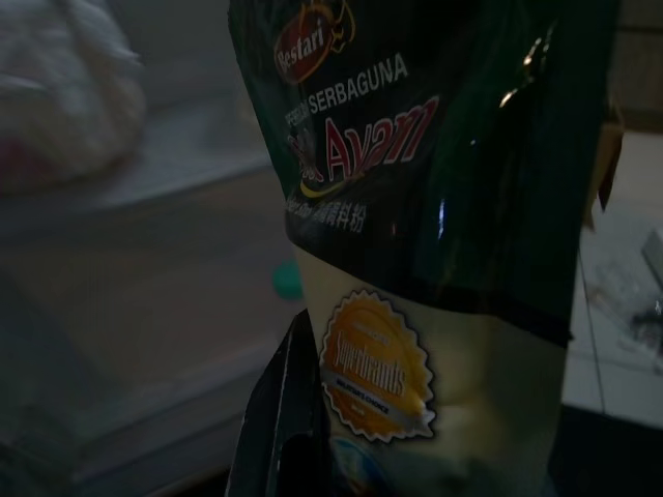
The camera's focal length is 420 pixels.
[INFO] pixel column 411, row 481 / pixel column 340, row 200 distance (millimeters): 43
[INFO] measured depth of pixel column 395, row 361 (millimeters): 59
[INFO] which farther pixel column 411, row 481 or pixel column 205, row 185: pixel column 205, row 185
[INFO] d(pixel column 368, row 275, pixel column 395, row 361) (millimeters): 13
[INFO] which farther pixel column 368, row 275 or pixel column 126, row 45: pixel column 126, row 45
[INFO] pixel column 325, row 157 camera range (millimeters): 67
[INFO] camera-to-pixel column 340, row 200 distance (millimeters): 64
